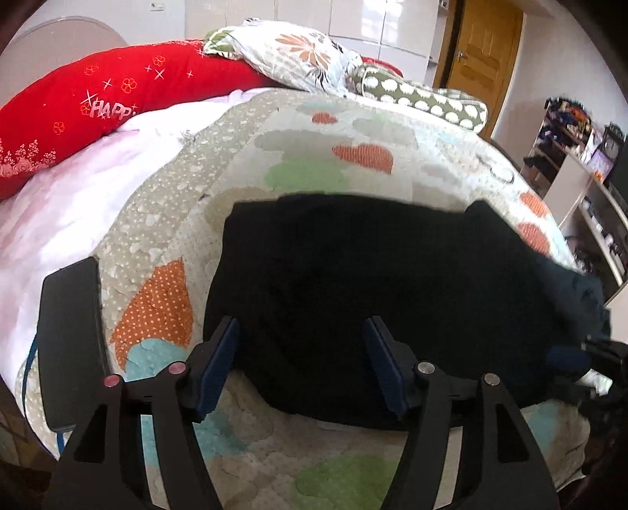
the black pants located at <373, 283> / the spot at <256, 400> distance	10.1 centimetres
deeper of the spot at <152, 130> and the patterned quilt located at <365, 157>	the spot at <152, 130>
